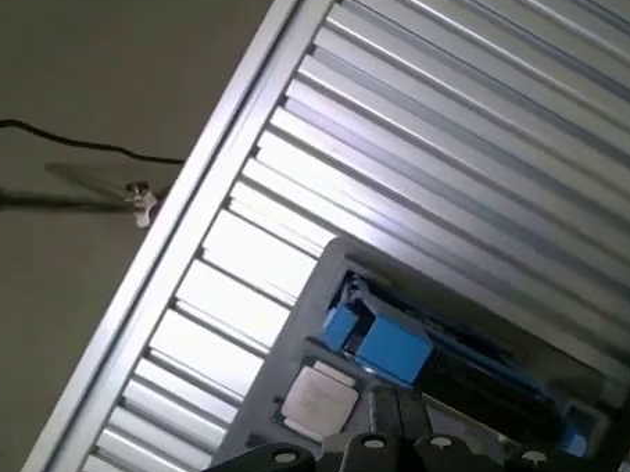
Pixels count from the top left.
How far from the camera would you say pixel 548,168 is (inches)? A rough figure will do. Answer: 14 in
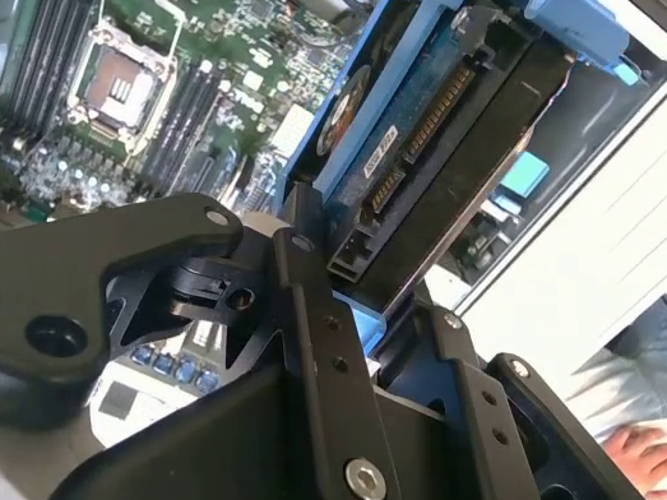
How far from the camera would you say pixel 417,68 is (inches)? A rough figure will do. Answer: 5 in
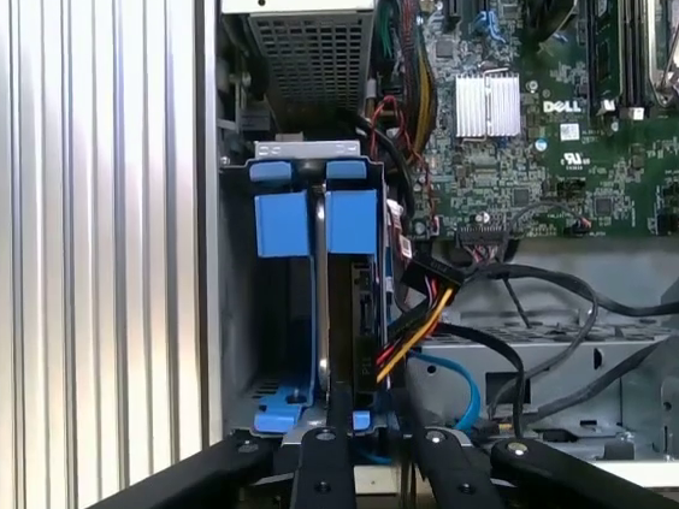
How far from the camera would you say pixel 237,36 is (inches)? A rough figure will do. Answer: 8 in
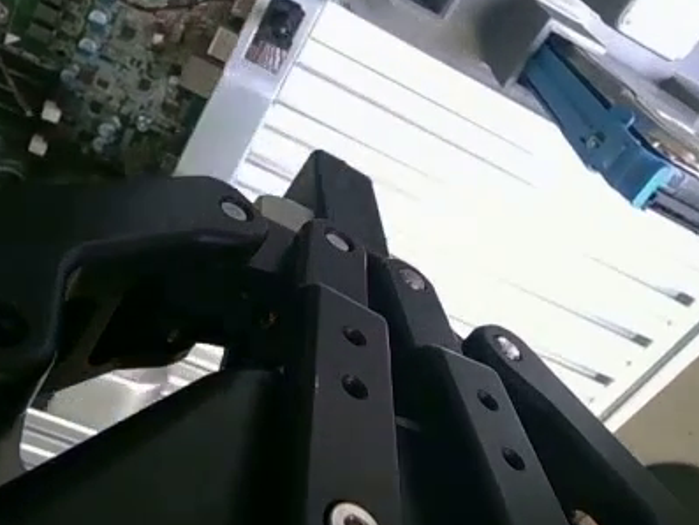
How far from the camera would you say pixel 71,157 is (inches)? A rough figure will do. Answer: 14 in
